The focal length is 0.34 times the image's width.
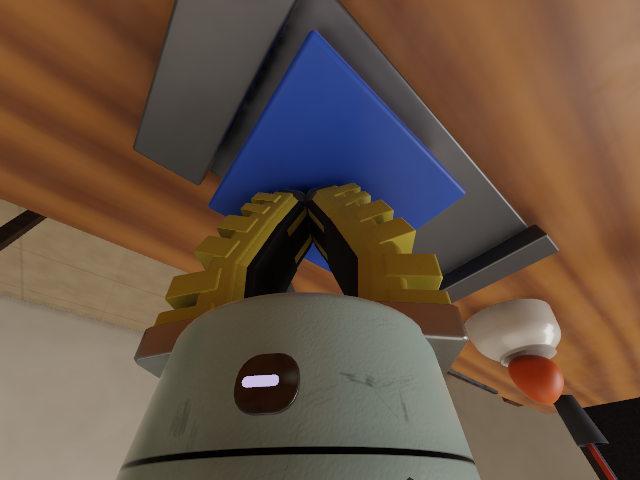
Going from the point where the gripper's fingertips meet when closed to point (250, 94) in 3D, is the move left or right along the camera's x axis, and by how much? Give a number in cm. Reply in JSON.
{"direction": "left", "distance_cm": 3.4}

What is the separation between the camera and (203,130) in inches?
5.25

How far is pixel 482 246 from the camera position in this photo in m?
0.218

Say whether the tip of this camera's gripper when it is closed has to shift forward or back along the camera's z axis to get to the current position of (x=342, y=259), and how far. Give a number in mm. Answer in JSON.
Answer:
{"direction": "back", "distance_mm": 32}

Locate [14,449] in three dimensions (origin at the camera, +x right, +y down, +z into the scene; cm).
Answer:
(-160.5, 110.1, 125.5)

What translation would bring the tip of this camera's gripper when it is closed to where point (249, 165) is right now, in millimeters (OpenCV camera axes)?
(-27, -27, -9)

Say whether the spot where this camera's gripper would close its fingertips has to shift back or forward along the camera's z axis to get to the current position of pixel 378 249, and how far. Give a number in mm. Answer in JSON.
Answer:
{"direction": "back", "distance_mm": 41}

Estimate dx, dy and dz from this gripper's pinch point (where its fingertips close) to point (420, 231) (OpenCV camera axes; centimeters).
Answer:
(9.1, 0.0, 8.7)

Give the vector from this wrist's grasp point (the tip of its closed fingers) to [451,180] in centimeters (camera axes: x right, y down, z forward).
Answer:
(6.9, -2.1, -0.3)

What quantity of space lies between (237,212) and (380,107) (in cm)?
8.4

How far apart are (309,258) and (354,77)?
9.7cm

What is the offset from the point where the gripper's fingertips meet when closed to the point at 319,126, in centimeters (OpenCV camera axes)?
(0.5, -3.9, -2.0)

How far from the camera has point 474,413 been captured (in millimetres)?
2307

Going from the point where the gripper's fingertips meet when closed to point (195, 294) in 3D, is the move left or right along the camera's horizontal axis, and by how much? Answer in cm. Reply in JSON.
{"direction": "left", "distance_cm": 3.2}

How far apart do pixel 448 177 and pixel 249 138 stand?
3.67 inches

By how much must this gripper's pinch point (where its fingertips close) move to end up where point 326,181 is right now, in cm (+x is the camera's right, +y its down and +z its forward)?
(0.8, -2.1, -0.3)

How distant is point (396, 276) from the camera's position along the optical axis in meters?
0.068

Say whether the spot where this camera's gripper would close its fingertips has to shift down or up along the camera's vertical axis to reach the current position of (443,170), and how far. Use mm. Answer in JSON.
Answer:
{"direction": "up", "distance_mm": 25}

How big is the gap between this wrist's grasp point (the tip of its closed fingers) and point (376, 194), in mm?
37

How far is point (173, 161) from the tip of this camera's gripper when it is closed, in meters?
0.097
